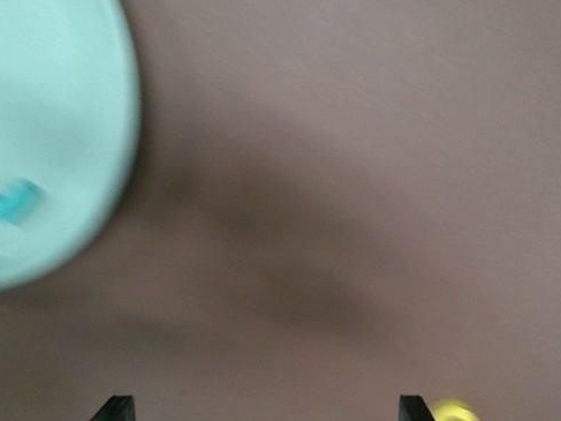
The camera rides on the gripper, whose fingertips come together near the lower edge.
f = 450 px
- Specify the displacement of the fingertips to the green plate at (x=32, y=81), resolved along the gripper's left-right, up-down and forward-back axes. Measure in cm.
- 11.3 centimeters to the left, 13.0 centimeters up and 5.3 centimeters forward
